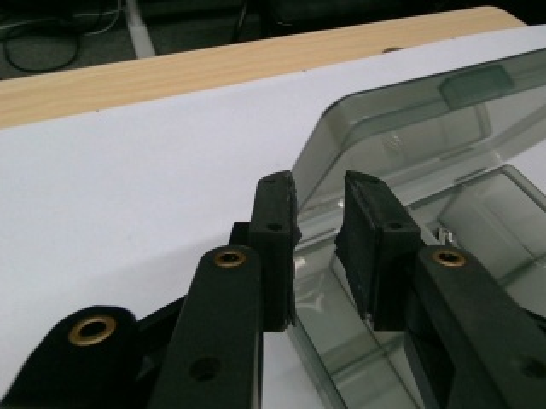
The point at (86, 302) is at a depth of 0.225 m.
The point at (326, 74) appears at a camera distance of 0.379 m.
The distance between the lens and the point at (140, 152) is 0.298 m.
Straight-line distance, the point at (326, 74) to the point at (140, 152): 0.202 m.
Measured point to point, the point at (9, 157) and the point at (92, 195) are 0.076 m apart.
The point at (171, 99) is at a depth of 0.339 m.
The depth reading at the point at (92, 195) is 0.271 m.
